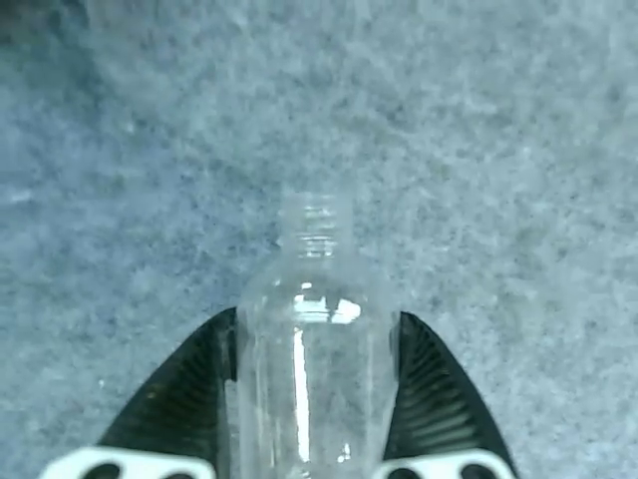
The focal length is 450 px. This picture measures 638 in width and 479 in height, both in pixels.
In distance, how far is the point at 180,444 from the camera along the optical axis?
83 mm

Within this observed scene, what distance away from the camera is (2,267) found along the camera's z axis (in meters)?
0.13
